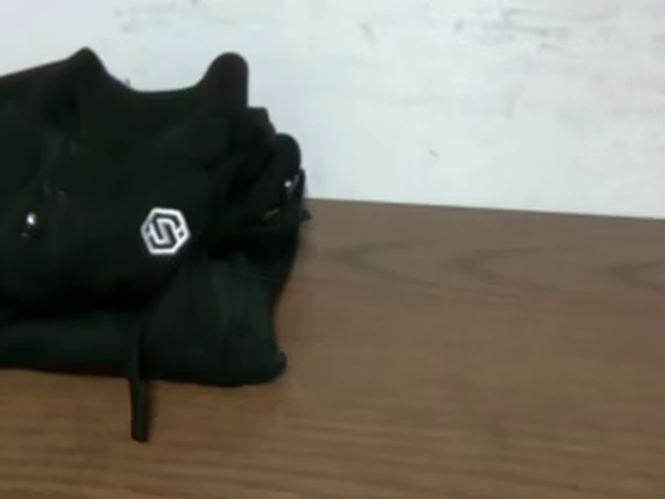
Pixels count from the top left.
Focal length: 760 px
The surface at (108, 350) or the surface at (514, 474): which one is nearer the camera?
Answer:
the surface at (514, 474)
Determine the distance from the surface at (547, 332) to the surface at (232, 127). Measure in cm.
Answer:
~22 centimetres
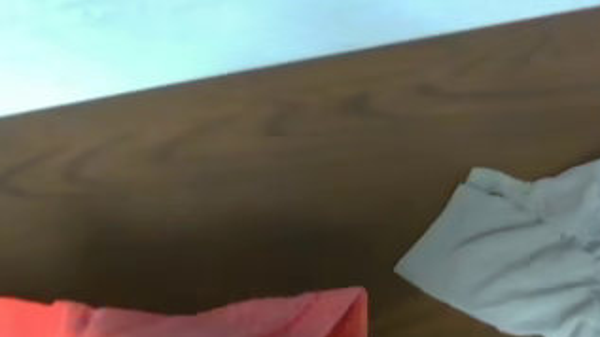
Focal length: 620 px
The surface at (458, 36) or the surface at (317, 266): which one is nearer the camera?
Answer:
the surface at (317, 266)
Determine the distance from the surface at (458, 36) to the surface at (317, 266). Measure in cm.
Answer:
~33 centimetres
